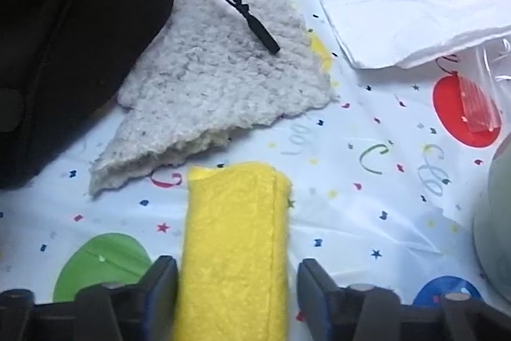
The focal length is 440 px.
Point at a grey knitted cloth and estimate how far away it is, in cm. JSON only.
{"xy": [204, 80], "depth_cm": 19.4}
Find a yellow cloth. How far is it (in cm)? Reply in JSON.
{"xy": [230, 326], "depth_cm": 13.6}
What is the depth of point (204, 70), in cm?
19.6
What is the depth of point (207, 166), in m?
0.19
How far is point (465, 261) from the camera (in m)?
0.17
